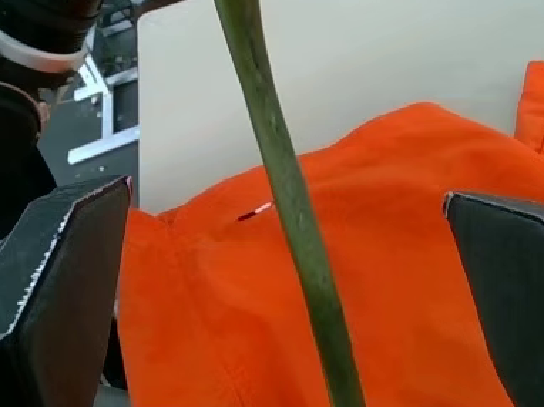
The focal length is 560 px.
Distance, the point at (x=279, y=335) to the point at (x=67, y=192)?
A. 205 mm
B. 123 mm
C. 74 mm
A. 205 mm

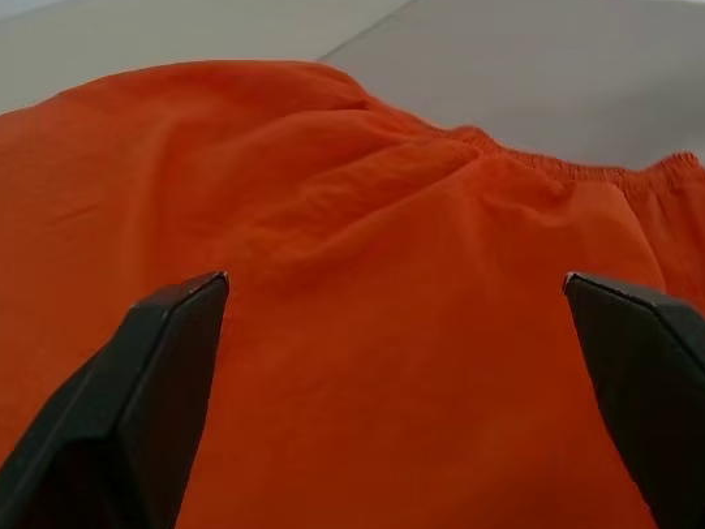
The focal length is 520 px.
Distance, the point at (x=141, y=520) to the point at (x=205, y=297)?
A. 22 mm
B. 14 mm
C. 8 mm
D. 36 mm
D. 36 mm

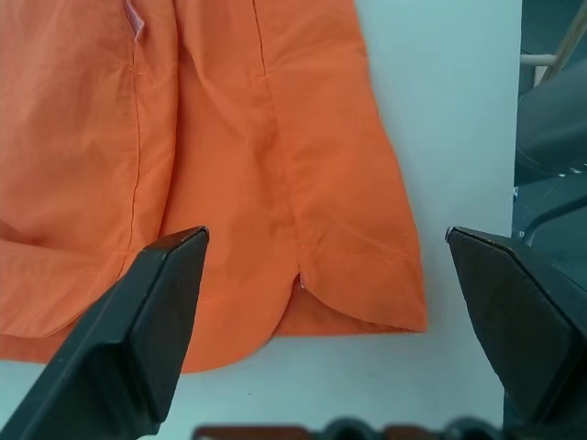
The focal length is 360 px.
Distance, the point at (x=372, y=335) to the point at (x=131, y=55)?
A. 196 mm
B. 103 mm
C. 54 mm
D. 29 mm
A. 196 mm

